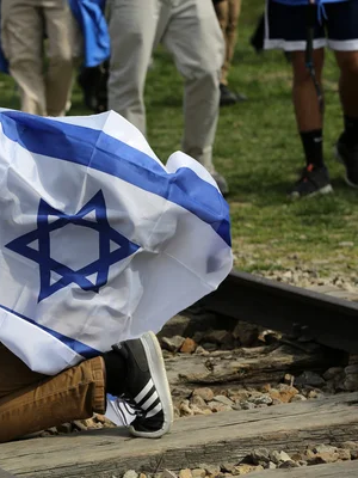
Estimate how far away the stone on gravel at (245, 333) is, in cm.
1043.7
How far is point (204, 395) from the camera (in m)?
9.262
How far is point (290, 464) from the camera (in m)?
7.828
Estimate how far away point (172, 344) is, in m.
10.477
